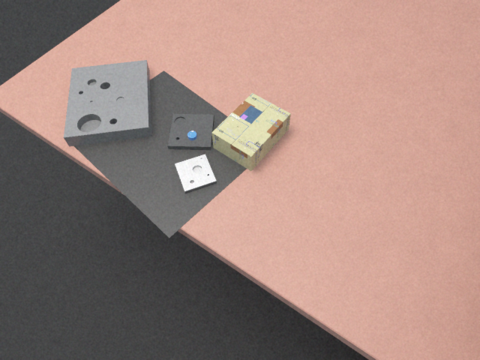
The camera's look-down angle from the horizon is 58°.
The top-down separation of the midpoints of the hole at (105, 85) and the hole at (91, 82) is 36 mm.
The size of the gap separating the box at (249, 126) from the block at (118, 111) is 146 mm.
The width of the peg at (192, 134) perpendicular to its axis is 20 mm.
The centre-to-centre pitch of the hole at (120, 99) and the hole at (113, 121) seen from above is 66 mm.
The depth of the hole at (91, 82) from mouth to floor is 10 mm.
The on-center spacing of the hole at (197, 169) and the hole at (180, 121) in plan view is 139 mm.
